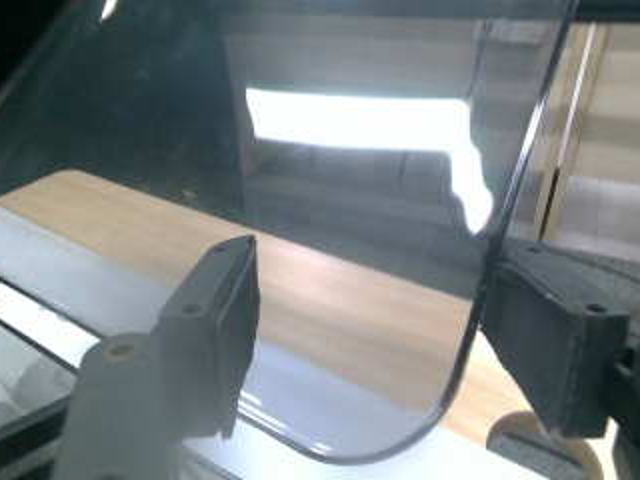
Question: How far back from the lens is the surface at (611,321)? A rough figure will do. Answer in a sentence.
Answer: The camera sees the surface at (611,321) at a depth of 0.07 m.

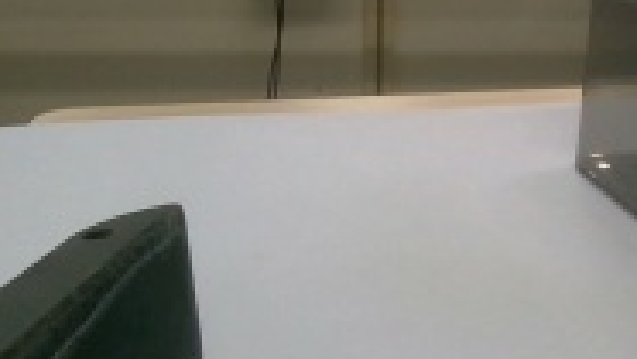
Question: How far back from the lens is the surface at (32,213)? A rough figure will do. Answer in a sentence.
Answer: The camera sees the surface at (32,213) at a depth of 0.36 m.

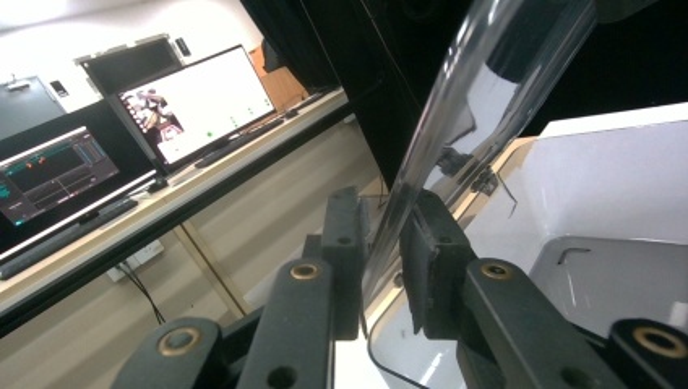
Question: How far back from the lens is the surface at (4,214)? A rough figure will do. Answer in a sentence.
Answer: The camera sees the surface at (4,214) at a depth of 1.18 m.

